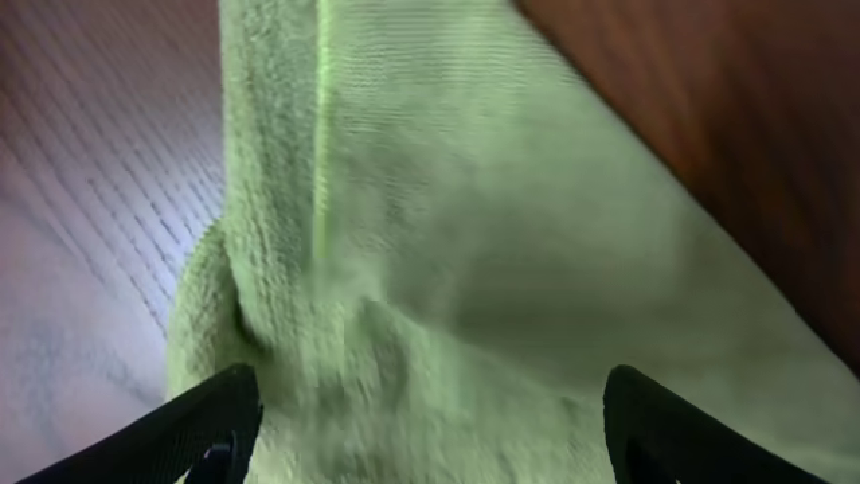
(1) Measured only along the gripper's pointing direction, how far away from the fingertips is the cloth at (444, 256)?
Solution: 3.1 inches
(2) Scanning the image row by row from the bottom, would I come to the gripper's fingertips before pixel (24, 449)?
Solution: no
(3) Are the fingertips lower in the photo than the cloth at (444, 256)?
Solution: yes
